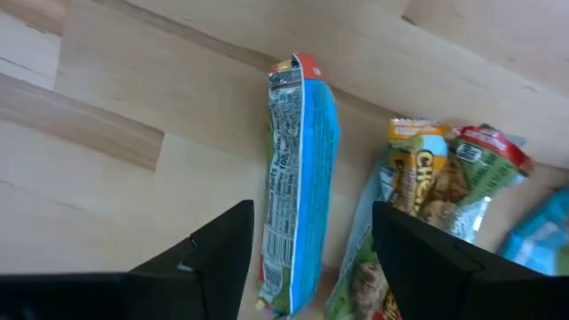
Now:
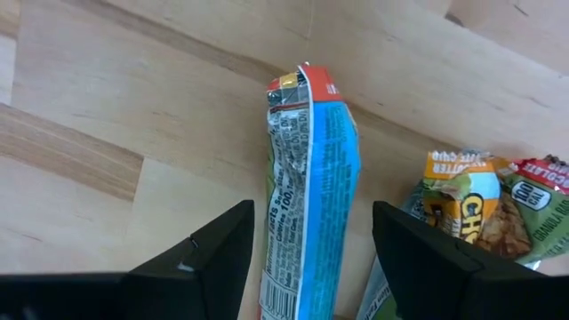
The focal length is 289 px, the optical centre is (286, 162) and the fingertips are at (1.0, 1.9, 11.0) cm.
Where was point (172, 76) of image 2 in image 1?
[189, 65]
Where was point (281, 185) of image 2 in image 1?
[279, 149]
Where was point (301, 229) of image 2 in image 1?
[296, 182]
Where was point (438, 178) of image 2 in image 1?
[398, 138]
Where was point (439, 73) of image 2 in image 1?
[397, 60]
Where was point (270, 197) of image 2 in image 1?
[270, 161]
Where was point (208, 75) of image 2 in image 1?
[217, 63]
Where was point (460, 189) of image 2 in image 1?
[414, 146]
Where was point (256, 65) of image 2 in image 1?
[255, 55]
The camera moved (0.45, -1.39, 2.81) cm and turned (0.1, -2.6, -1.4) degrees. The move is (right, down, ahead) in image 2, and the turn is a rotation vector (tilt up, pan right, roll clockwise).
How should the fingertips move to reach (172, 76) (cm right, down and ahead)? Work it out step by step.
Same point in image 1: (189, 65)
Lens distortion: small
With the camera's turn undone = (189, 65) rotated by (-0.1, 2.6, 1.4) degrees = (206, 65)
Shift in x = 206 − 172 = 34 px
Pixels from centre = 206 − 286 = -80 px
Depth = (focal length × move right − pixels from centre × move ahead) / shift = (289 × 0.45 − (-80) × 2.81) / 34 = (130.05 − (-224.8)) / 34 = 354.85 / 34 = 10.4 cm
Right of the camera = (x − centre x) × depth / focal length = (172 − 286) × 10.4 / 289 = -4.1 cm
Down from the camera = (y − centre y) × depth / focal length = (76 − 162) × 10.4 / 289 = -3.1 cm
From the fingertips = (right, down, depth) − fingertips = (-4.1, -3.1, 10.4) − (1.0, 1.9, 11.0) = (-5.1, -5.0, -0.6) cm
Between the fingers? no
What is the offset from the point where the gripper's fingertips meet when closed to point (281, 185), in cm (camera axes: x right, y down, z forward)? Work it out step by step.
Same point in image 1: (279, 149)
Lens distortion: small
With the camera's turn undone = (279, 149) rotated by (-0.1, 2.6, 1.4) degrees = (292, 149)
Shift in y = 149 − 185 = -36 px
Pixels from centre = 149 − 162 = -13 px
Depth = (focal length × move down − pixels from centre × move ahead) / shift = (289 × (-1.39) − (-13) × 2.81) / (-36) = (-401.71 − (-36.53)) / (-36) = -365.18 / (-36) = 10.1 cm
Right of the camera = (x − centre x) × depth / focal length = (281 − 286) × 10.1 / 289 = -0.2 cm
Down from the camera = (y − centre y) × depth / focal length = (185 − 162) × 10.1 / 289 = 0.8 cm
From the fingertips = (right, down, depth) − fingertips = (-0.2, 0.8, 10.1) − (1.0, 1.9, 11.0) = (-1.2, -1.1, -0.9) cm
Between the fingers? maybe
